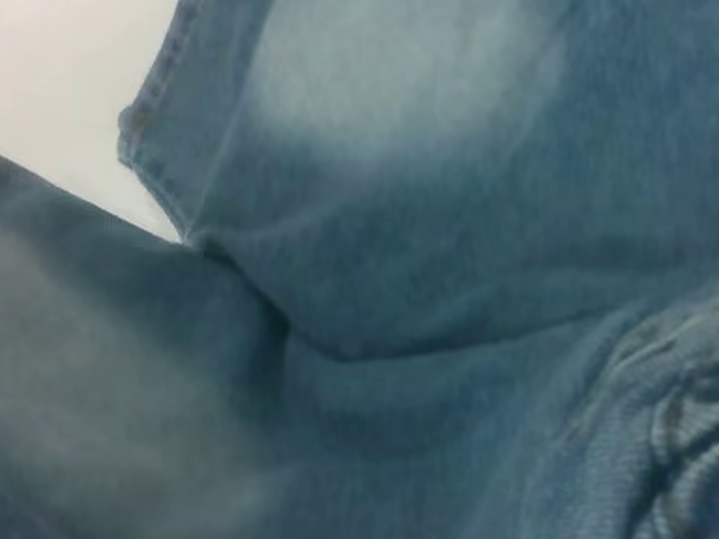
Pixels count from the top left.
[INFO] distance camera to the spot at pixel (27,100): 70.5 centimetres
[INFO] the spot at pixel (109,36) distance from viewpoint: 65.8 centimetres
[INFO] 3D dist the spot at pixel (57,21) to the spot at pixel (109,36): 6.7 centimetres
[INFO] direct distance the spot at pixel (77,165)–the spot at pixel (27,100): 9.2 centimetres
